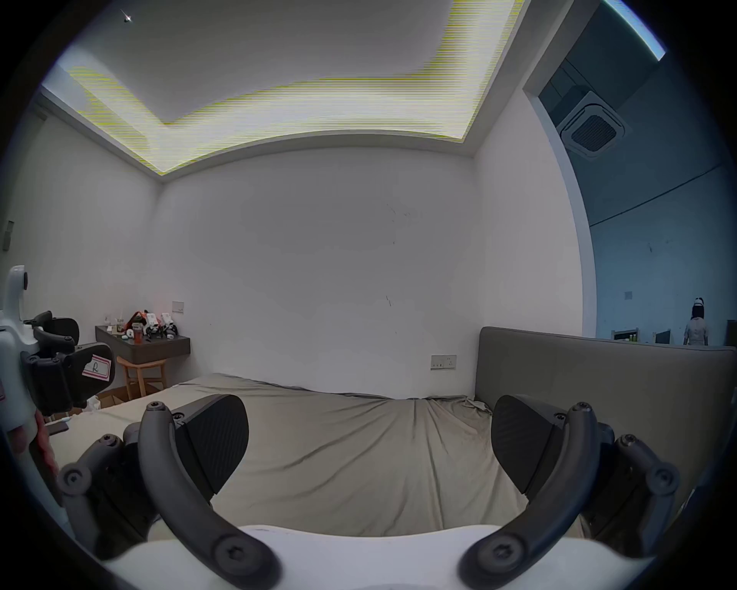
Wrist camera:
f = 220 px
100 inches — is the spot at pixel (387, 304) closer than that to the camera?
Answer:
yes
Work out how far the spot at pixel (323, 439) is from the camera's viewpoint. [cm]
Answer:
80.4 centimetres
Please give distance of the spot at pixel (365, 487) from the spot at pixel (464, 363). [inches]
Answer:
42.3 inches
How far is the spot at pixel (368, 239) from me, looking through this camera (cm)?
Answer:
143.3 centimetres
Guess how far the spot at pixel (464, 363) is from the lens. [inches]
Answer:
53.3 inches
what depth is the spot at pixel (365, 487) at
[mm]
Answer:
527 millimetres
